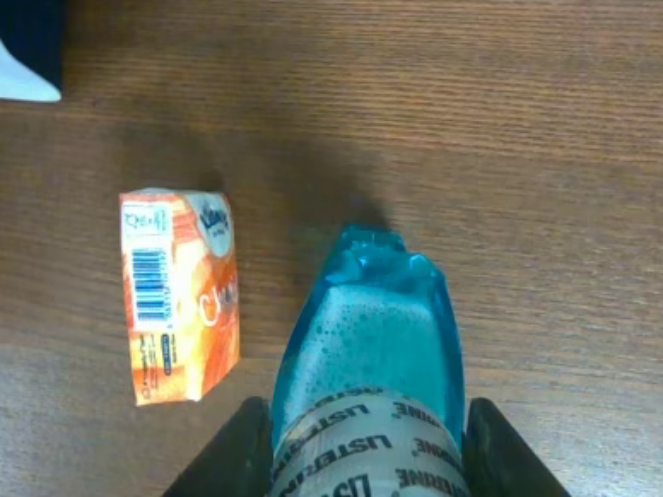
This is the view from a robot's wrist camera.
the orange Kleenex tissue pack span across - 41 millimeters.
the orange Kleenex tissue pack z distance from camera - 192 millimeters.
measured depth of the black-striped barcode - 191 millimeters.
